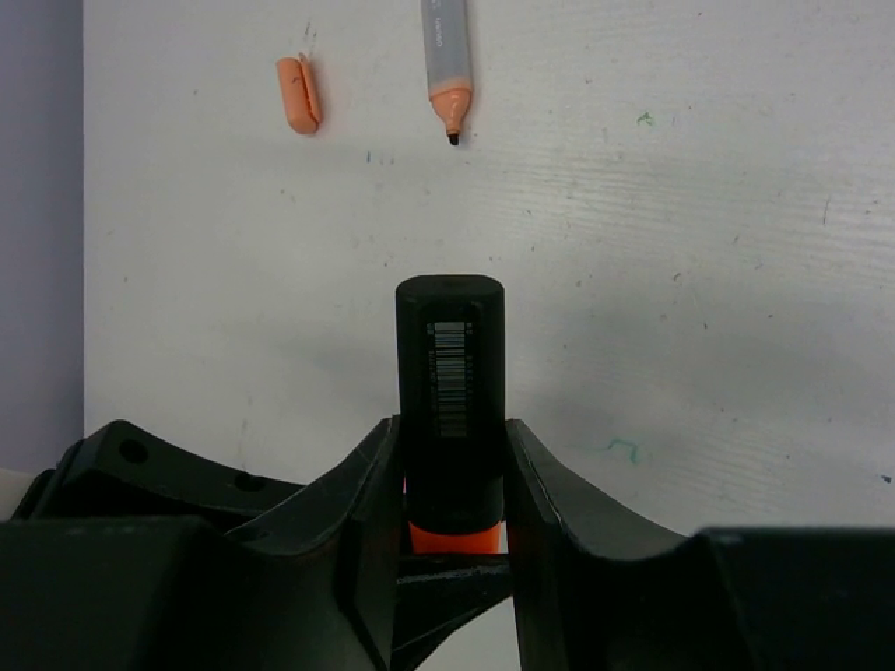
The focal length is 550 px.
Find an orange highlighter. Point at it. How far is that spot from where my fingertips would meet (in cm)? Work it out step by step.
Where the fingertips would meet: pixel (453, 410), depth ≈ 14.9 cm
Orange highlighter: pixel (445, 35), depth ≈ 27.0 cm
Ahead = object depth − fingertip depth = 27.0 − 14.9 = 12.1 cm
Right of the fingertips ≈ -0.5 cm
Down from the fingertips ≈ -17.0 cm
Straight-line distance = √(ahead² + right² + down²) = √(12.1² + (-0.5)² + (-17.0)²) = 20.9 cm
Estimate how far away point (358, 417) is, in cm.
34.4
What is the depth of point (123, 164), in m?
0.468
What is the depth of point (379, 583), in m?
0.111
